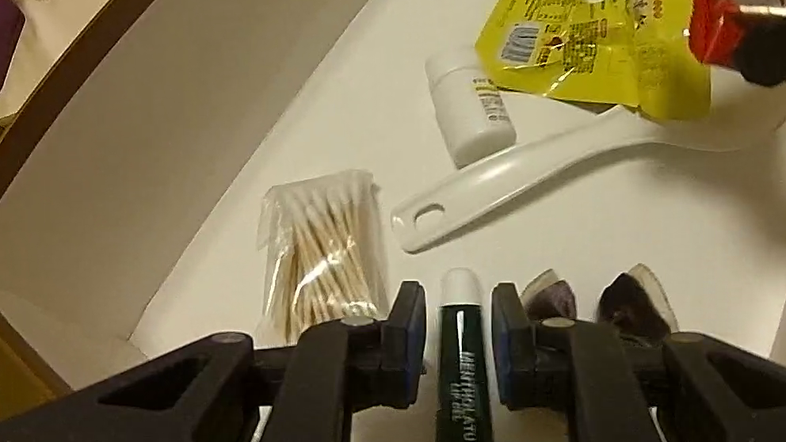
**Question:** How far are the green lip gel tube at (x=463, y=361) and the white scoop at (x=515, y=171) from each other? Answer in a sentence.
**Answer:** distance from the green lip gel tube at (x=463, y=361) to the white scoop at (x=515, y=171) is roughly 7.7 centimetres

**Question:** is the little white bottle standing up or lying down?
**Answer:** lying on its side

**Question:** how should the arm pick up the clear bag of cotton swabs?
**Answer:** gently, without crushing the swabs

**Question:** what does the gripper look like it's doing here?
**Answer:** It seems to be lining up to grasp the dark green Mentholatum tube.

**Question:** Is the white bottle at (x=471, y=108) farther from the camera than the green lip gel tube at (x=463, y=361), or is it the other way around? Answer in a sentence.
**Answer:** Of the two, the white bottle at (x=471, y=108) and the green lip gel tube at (x=463, y=361), the farther is the white bottle.

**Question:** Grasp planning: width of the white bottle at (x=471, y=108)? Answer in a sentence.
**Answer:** To fit around the white bottle at (x=471, y=108), the fingers should spread 2.8 centimetres.

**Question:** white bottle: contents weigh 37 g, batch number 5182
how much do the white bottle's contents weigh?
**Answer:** 37 g

